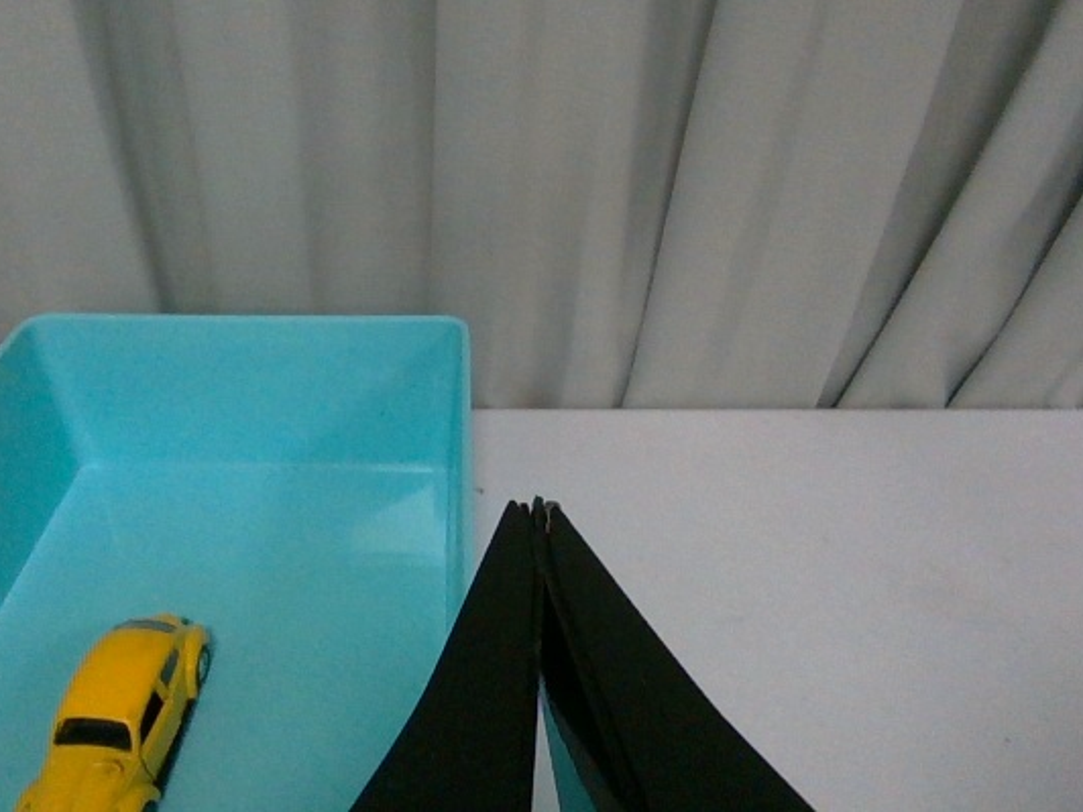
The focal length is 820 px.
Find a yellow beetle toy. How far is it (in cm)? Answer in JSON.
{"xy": [119, 719], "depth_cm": 30.2}
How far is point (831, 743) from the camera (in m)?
0.35
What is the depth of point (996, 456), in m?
0.51
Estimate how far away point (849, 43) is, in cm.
38.4
